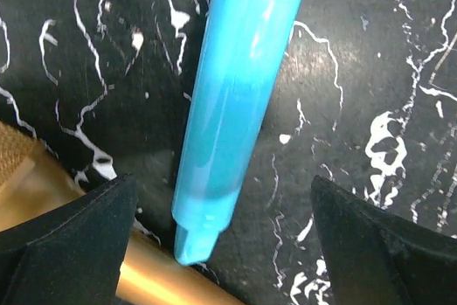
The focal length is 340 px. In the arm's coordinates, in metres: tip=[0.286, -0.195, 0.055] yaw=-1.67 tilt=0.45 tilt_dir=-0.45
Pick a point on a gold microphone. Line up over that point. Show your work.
Gold microphone: pixel (10, 183)
Where the gripper would land: (221, 176)
Offset right in the picture ≈ -0.085 m
Offset up in the picture ≈ 0.009 m, ignoring height (the point only appears below the landing spot because of the viewpoint)
Picture right, in the arm's axes = (cos(yaw), sin(yaw)) = (cos(-1.67), sin(-1.67)) = (-0.099, -0.995)
Picture up, in the arm's axes = (-sin(yaw), cos(yaw)) = (0.995, -0.099)
Move = offset right × picture right + offset up × picture up = -0.085 × (-0.099, -0.995) + 0.009 × (0.995, -0.099) = (0.017, 0.084) m
New position = tip + move = (0.286, -0.195) + (0.017, 0.084) = (0.303, -0.111) m
Length of the move = √(0.017² + 0.084²) = 0.086 m
Already lined up (within 0.02 m)? 0.086 ≥ 0.02, so no
